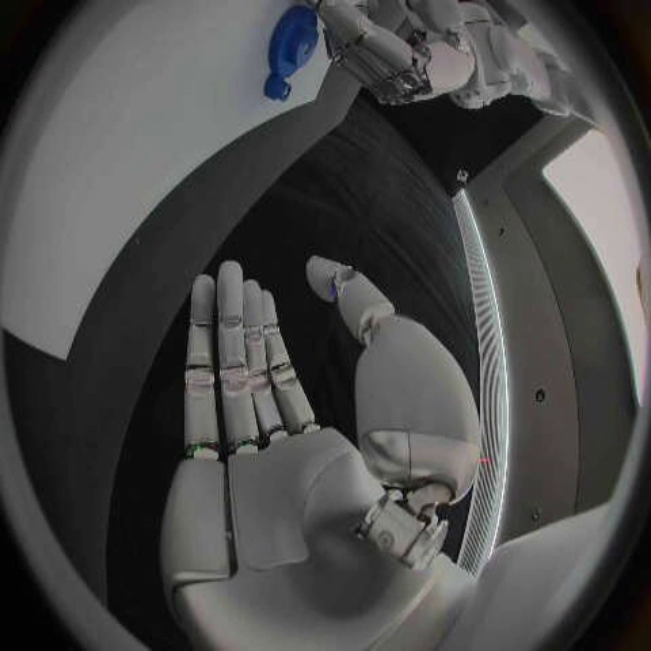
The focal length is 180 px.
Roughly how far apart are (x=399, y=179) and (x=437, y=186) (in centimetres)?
110.9

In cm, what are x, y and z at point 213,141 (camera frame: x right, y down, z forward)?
(-8.6, -11.6, 10.1)

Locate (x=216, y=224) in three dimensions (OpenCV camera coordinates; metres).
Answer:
(-0.128, -0.097, 0.187)

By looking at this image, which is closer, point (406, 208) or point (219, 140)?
point (219, 140)

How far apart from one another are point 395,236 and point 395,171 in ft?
2.151

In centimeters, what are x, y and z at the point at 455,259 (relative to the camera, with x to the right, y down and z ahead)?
(120.2, -46.0, 133.7)

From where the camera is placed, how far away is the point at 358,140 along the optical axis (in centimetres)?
103.4

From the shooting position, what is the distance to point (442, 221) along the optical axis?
1427mm

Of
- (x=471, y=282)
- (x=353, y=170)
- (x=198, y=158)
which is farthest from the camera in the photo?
(x=471, y=282)

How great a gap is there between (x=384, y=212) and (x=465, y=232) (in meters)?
1.632

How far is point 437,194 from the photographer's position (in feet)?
5.268

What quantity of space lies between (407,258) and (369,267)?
34.2cm

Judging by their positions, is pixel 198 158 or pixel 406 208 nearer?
pixel 198 158

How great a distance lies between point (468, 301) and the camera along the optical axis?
128.4cm

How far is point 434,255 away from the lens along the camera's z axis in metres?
1.115

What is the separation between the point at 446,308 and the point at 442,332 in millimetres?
188

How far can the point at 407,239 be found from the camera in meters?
0.964

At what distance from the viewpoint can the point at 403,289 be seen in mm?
825

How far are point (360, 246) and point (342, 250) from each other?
0.356ft

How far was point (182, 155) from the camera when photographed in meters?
0.080

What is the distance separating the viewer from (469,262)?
5.040ft

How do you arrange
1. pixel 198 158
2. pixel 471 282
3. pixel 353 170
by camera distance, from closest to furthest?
pixel 198 158, pixel 353 170, pixel 471 282
